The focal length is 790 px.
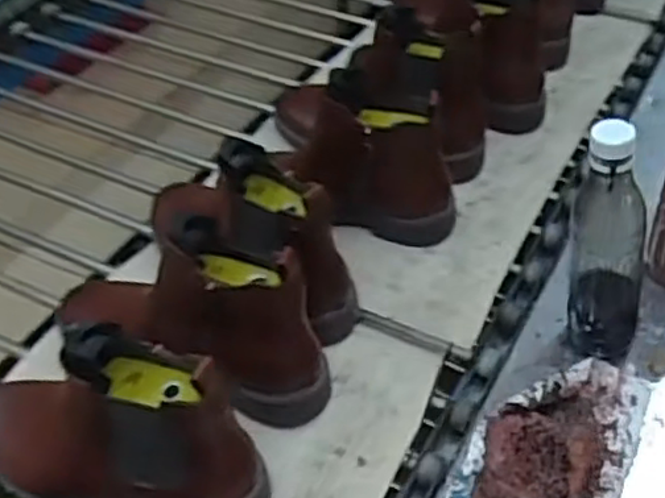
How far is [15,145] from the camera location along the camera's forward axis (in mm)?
984

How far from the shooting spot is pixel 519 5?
2.659 feet

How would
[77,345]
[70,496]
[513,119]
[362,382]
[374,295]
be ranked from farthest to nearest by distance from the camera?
[513,119] > [374,295] > [362,382] > [70,496] > [77,345]

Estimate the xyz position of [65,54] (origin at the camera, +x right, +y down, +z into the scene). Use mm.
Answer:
(-343, -253, 1098)

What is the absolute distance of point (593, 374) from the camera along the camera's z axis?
1.972ft

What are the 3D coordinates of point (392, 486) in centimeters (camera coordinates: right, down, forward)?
(4.8, 18.7, 61.9)

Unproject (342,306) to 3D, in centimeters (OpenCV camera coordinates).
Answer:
(1.0, 4.9, 68.7)

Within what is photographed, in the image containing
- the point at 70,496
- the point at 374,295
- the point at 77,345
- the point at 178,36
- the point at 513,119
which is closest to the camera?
the point at 77,345

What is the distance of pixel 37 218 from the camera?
0.914 m

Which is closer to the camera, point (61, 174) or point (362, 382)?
point (362, 382)

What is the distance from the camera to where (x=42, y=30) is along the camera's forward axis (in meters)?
1.144

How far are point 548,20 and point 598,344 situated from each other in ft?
1.783

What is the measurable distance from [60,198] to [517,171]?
48.9 cm

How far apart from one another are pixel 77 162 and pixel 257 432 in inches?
17.06

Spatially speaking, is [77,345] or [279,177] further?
[279,177]

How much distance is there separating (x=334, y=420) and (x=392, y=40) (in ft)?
1.230

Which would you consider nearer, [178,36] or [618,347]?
[618,347]

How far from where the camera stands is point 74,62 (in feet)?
3.568

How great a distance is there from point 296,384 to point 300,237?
0.114 meters

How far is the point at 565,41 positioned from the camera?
97.3 centimetres

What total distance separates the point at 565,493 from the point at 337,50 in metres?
0.733

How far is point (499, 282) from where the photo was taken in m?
0.741

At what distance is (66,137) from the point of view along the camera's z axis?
1.020 meters
